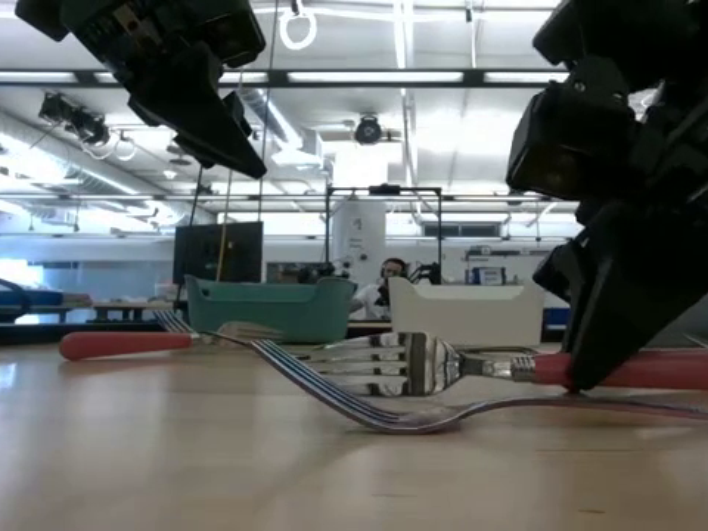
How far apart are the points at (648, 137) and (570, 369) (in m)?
0.119
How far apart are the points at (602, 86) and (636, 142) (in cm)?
3.2
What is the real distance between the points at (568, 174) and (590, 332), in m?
0.085
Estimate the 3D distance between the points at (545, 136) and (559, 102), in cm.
1.9
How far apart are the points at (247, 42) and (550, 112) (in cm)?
26.6
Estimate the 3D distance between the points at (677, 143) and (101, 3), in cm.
29.4
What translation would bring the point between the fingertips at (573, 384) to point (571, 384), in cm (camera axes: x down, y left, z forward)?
0.1, -0.1, 0.5
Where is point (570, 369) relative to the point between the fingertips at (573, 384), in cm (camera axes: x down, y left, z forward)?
-0.8, 0.3, -0.4
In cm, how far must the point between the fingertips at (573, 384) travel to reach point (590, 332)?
2.6
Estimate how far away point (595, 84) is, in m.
0.225
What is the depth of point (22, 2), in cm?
35.2
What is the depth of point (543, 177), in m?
0.257
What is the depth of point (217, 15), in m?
0.340
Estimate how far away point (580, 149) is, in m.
0.234
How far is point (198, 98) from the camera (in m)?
0.325
